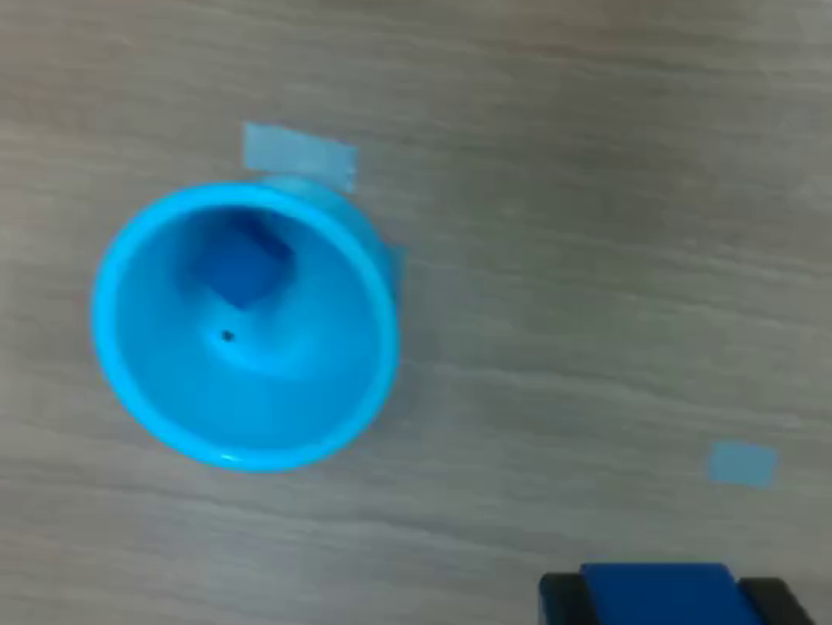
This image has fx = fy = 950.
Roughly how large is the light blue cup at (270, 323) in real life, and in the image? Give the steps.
Real span: about 10.0 cm
Endpoints: (92, 334), (395, 316)
Span in pixels = sqrt((395 - 92)^2 + (334 - 316)^2) = 304 px
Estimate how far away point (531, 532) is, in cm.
41.9
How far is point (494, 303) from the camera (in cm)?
38.9
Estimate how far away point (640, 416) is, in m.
0.402
